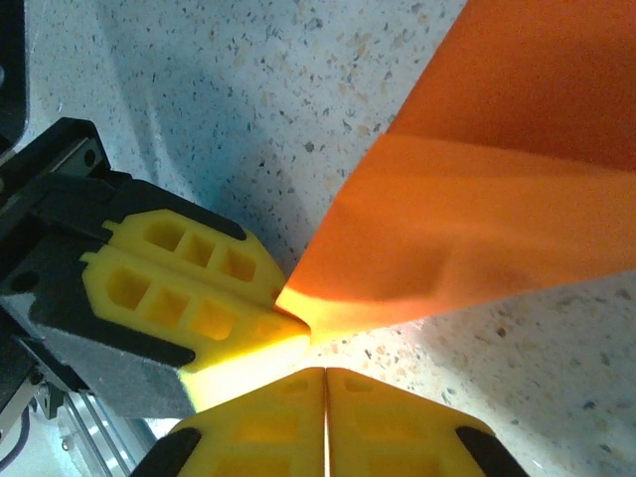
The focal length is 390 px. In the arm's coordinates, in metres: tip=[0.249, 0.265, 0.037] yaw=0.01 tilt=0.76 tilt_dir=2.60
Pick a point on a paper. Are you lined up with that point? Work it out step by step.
Paper: at (487, 209)
Going straight down, the gripper lands at: (385, 352)
Offset right in the picture ≈ 0.029 m
Offset up in the picture ≈ 0.042 m
Picture right, in the arm's axes = (cos(yaw), sin(yaw)) = (cos(0.01), sin(0.01)) = (1.000, 0.010)
Picture up, in the arm's axes = (-sin(yaw), cos(yaw)) = (-0.010, 1.000)
Move = offset right × picture right + offset up × picture up = 0.029 × (1.000, 0.010) + 0.042 × (-0.010, 1.000) = (0.029, 0.042) m
Goal = tip + move = (0.249, 0.265) + (0.029, 0.042) = (0.278, 0.307) m
Length of the move = √(0.029² + 0.042²) = 0.051 m
Lined up (within 0.02 m)? 0.051 ≥ 0.02, so no
